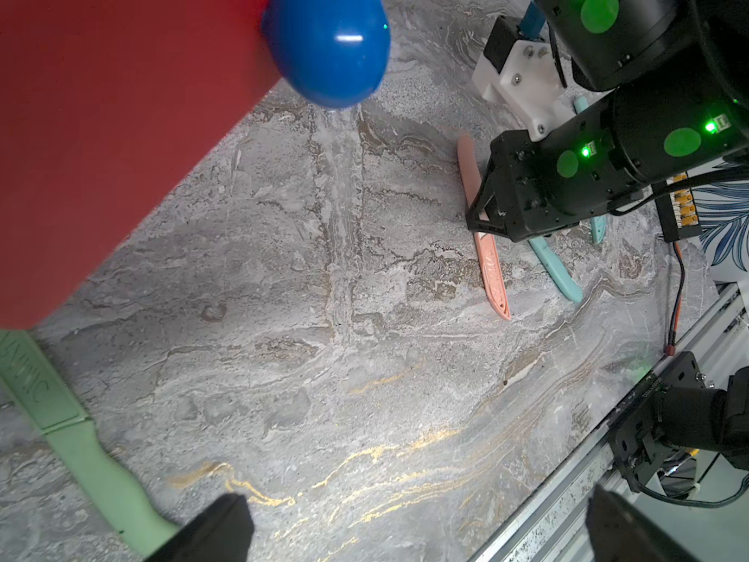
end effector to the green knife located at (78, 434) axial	81 mm
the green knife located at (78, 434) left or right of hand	Left
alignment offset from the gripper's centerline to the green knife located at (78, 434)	180 mm left; 53 mm down
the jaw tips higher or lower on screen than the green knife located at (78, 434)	Lower
